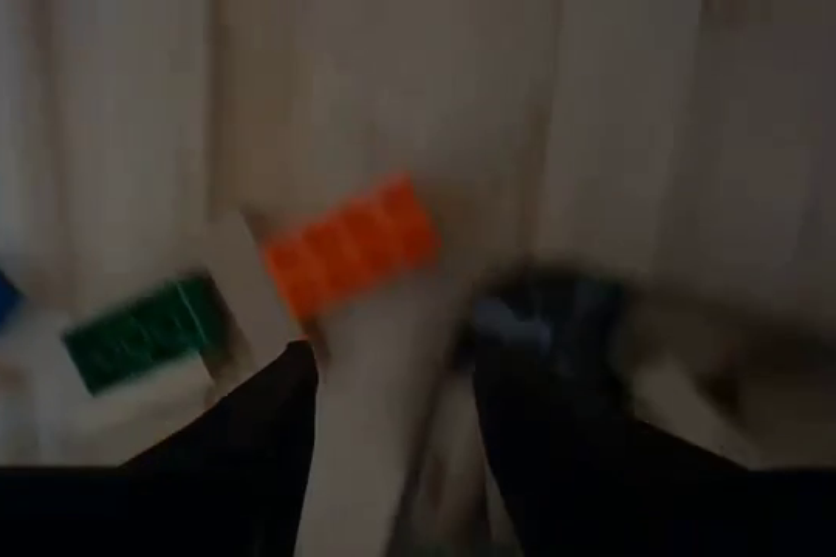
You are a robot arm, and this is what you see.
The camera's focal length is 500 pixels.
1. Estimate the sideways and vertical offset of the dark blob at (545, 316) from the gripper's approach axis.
6.2 cm to the right and 2.1 cm down
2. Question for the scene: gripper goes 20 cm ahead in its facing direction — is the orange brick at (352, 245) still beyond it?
no
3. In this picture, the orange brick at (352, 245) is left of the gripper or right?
left
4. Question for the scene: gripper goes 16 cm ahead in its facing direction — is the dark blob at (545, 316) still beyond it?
no
